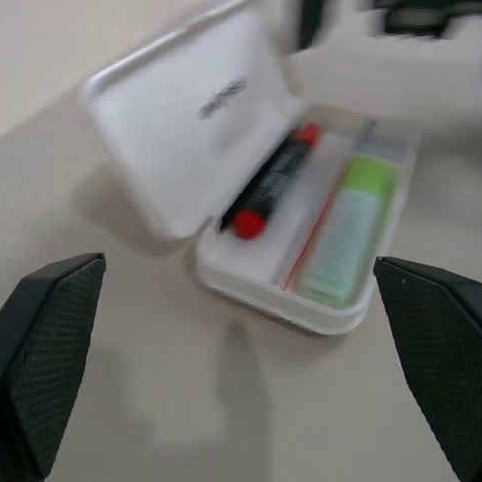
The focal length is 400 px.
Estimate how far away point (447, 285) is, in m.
0.074
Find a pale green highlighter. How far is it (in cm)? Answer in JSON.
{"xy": [334, 271], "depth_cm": 19.8}
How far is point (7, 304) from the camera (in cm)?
6.9
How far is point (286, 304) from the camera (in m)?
0.179
